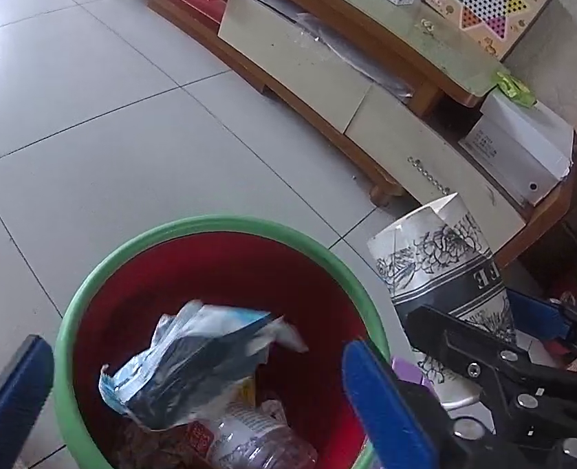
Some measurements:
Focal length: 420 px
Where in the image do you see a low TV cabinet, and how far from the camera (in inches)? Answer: column 337, row 16, 36in
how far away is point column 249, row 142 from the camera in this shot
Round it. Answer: approximately 42in
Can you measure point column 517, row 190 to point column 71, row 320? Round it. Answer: approximately 38in
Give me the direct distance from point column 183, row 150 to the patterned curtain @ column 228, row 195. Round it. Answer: can't see any patterned curtain
